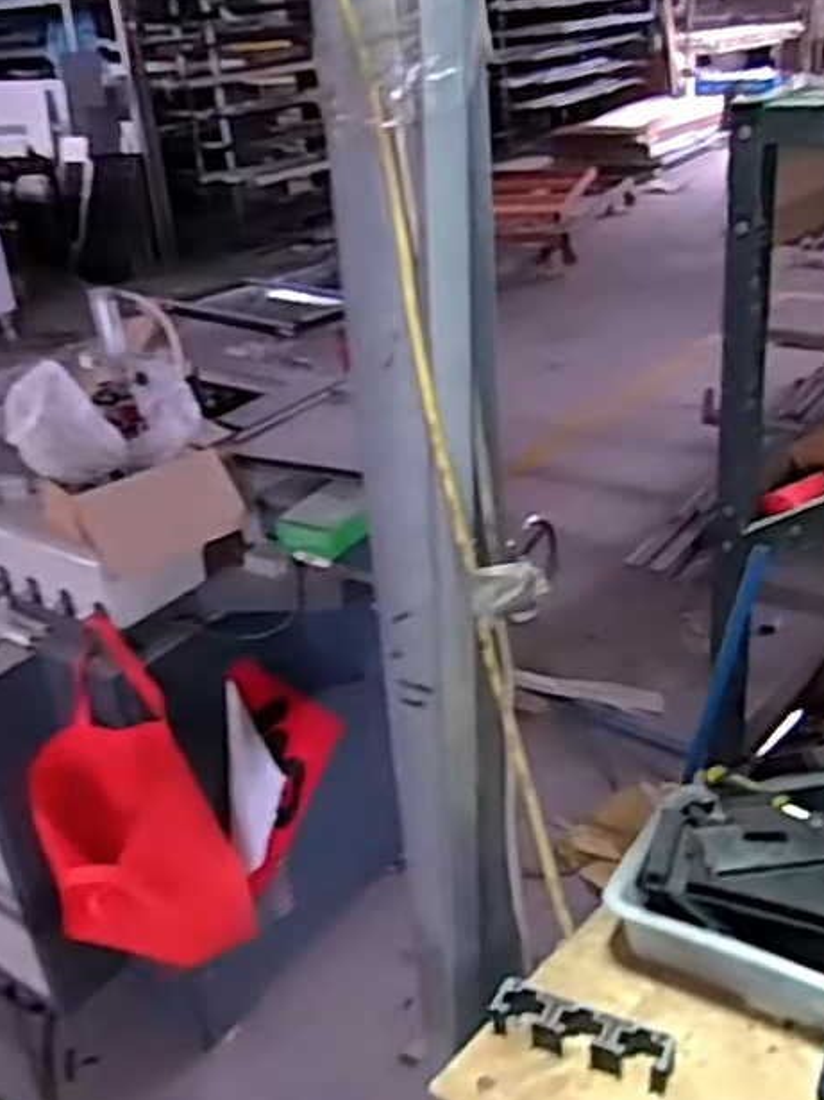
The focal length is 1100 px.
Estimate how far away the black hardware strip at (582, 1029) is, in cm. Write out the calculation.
Opposite edges: (492, 1001), (674, 1070)
Physical span ≈ 14.8 cm
Span in pixels = √((674 − 492)² + (1070 − 1001)²) = 195 px
Depth = focal length × physical span / span in pixels = 1100 × 14.8 / 195 = 83.5 cm
